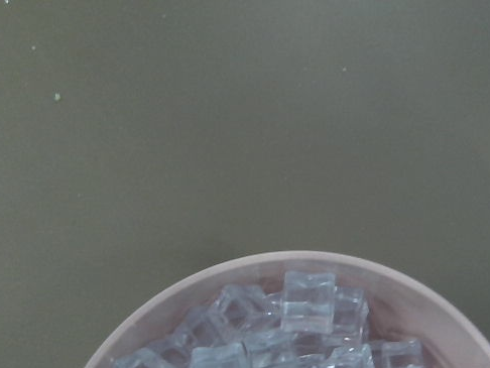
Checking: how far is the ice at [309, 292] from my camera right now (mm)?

The depth is 213 millimetres.

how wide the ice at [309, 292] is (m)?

Roughly 0.024 metres.

